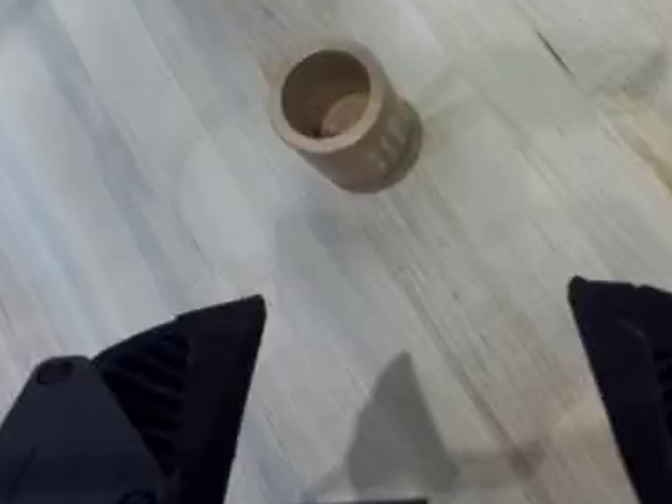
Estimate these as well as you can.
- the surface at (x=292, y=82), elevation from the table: 53 mm
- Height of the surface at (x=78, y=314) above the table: 0 mm
